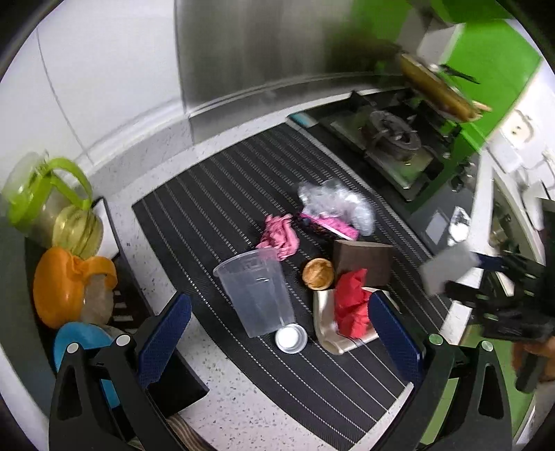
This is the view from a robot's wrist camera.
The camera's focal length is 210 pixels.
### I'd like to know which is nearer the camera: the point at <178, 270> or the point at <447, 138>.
point at <178, 270>

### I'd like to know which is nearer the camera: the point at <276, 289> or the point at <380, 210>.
point at <276, 289>

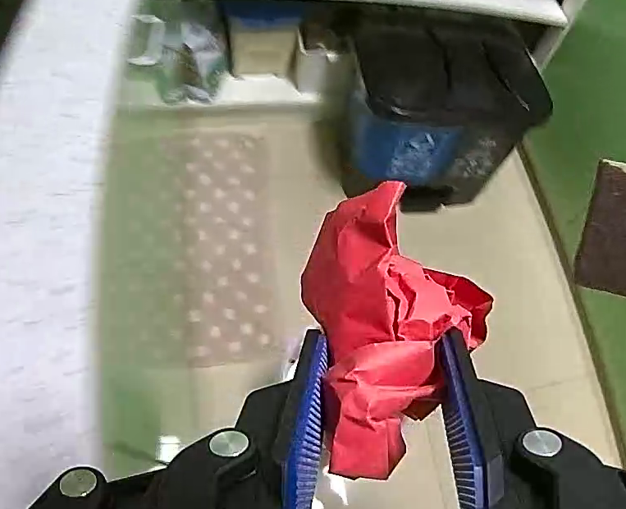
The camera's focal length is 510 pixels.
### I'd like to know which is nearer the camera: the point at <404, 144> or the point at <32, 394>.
point at <32, 394>

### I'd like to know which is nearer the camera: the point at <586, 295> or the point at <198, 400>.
point at <198, 400>

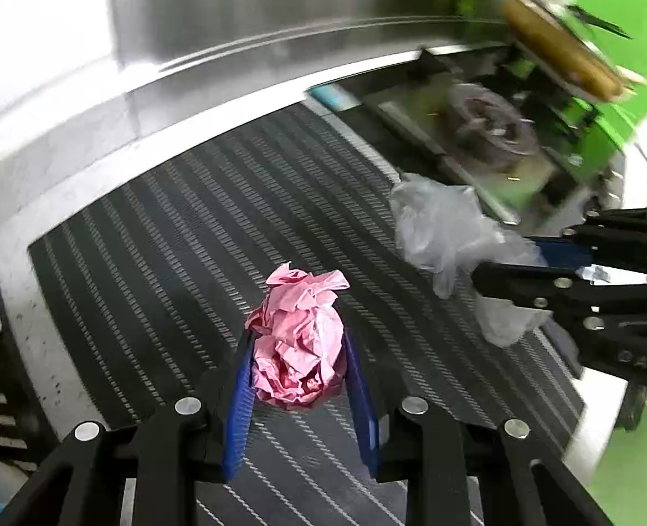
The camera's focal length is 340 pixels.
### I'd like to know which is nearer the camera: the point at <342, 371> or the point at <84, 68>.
point at <342, 371>

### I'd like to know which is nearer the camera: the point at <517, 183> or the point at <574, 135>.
point at <517, 183>

